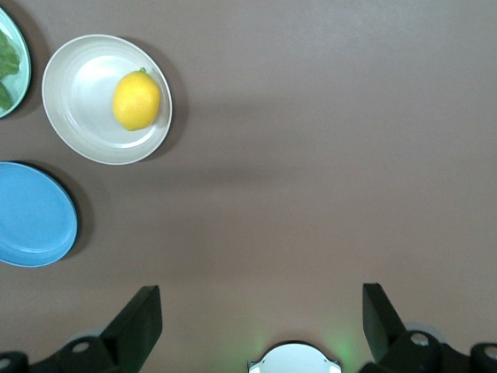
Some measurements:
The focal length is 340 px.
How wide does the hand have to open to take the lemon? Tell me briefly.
Best guess: 70 mm.
